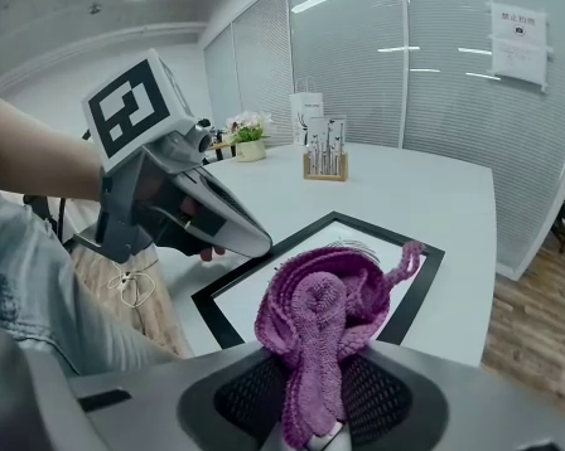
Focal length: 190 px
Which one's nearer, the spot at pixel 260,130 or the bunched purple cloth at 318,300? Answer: Closer: the bunched purple cloth at 318,300
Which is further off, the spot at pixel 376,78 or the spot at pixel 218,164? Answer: The spot at pixel 376,78 sits farther back.
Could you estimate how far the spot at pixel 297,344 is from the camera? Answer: It's roughly 7.7 centimeters from the lens.
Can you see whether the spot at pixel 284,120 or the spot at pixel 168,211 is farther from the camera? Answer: Looks like the spot at pixel 284,120.
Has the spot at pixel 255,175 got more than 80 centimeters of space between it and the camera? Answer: Nope.
